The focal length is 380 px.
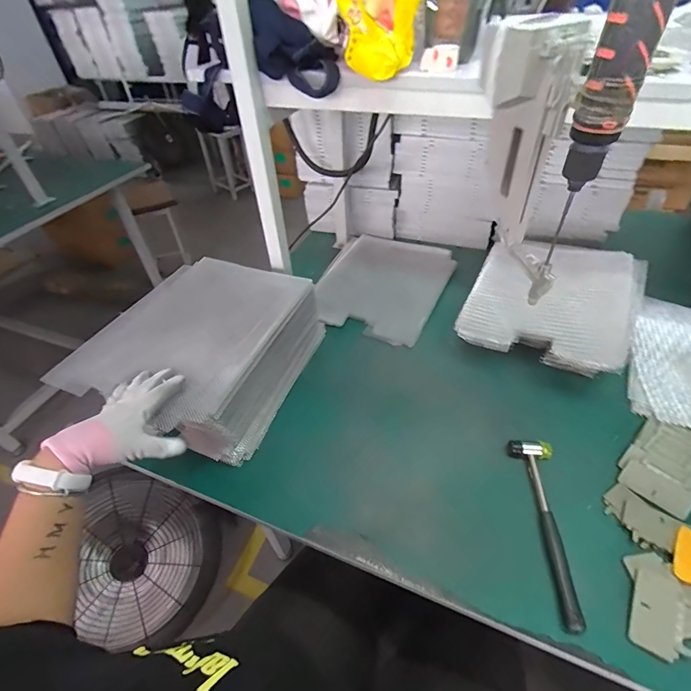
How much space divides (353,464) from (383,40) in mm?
621

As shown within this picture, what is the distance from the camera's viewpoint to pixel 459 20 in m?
0.494

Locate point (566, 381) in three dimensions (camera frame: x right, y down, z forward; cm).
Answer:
(40.8, 6.6, 70.6)

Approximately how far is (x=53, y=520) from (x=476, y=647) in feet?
1.918

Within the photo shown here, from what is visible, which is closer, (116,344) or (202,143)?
(116,344)

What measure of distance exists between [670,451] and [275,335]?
2.049ft

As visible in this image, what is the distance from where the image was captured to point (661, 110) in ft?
1.463

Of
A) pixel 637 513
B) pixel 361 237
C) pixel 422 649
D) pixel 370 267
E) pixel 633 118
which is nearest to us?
pixel 633 118

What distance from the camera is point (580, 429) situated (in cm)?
65.7

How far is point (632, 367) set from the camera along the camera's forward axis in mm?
697

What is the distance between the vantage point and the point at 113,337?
64.3 cm

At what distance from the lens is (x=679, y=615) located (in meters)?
0.441

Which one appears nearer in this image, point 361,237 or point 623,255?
point 623,255

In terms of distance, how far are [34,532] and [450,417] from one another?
1.950ft

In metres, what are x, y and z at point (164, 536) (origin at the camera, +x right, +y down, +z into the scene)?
(-0.455, 0.480, 0.963)

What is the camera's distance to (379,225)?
3.427ft

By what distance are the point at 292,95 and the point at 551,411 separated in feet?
2.169

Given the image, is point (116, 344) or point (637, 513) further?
point (116, 344)

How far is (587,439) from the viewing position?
0.646 m

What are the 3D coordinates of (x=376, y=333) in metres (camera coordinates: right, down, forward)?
(0.064, -0.026, 0.797)

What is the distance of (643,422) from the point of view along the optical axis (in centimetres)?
62.5

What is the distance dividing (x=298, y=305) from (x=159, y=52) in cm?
244.1

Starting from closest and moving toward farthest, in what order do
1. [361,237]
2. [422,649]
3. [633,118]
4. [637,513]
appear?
[633,118]
[637,513]
[422,649]
[361,237]
